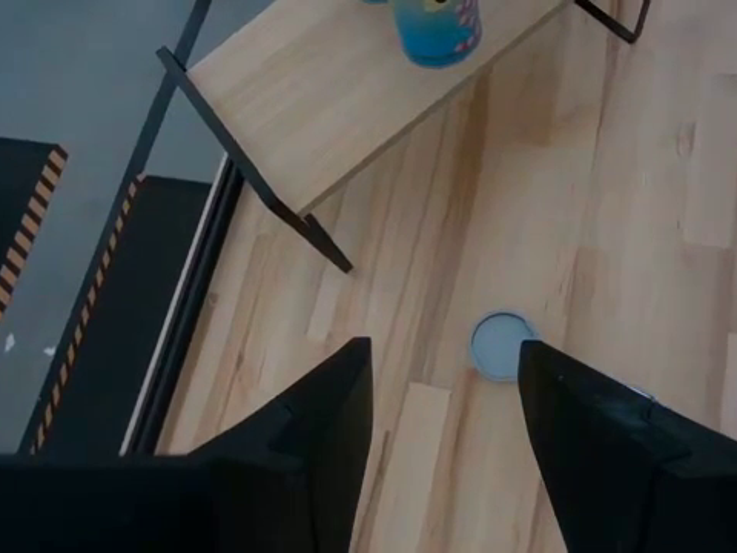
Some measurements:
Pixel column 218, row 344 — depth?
0.55 meters
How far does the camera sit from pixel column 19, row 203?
1.82 meters
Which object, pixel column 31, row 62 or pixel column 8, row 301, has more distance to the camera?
pixel column 31, row 62
